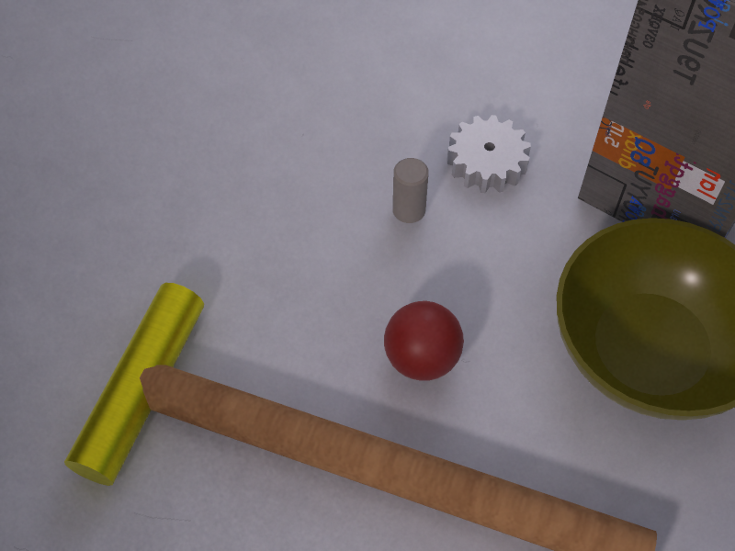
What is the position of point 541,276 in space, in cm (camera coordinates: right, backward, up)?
(10.1, -56.6, -0.1)

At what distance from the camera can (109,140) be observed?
0.62 meters

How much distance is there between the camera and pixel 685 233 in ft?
1.77

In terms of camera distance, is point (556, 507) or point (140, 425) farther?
point (140, 425)

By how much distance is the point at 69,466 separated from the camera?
1.626ft

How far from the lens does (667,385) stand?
1.724 ft

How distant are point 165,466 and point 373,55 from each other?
310 mm

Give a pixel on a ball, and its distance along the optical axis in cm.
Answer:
(424,341), 50.0 cm

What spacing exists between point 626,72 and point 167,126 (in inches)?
11.51

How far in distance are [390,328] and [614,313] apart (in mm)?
133

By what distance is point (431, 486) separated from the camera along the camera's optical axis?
18.77 inches

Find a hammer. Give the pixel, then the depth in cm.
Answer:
[316,443], 48.8 cm

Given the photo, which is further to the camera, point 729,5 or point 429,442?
point 429,442

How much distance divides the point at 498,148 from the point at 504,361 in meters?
0.14

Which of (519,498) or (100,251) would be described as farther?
(100,251)

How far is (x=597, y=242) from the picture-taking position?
0.53 meters

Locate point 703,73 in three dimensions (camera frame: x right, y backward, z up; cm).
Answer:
(16.1, -46.6, 9.7)

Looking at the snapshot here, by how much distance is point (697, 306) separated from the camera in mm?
547

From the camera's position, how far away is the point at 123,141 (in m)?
0.62
